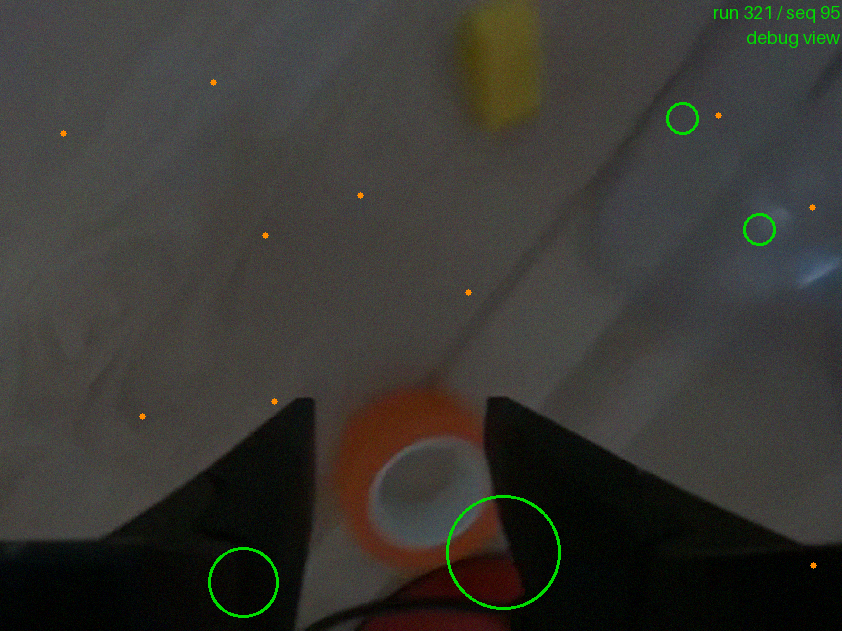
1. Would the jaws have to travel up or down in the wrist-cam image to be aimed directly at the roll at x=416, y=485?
down
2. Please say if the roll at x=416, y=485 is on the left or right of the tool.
right
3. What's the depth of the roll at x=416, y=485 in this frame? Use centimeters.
22.8 cm
